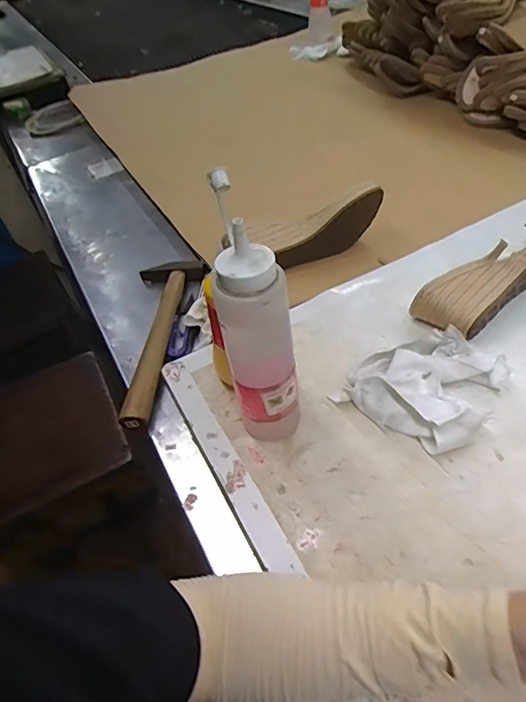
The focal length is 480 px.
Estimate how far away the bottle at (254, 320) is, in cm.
41.3
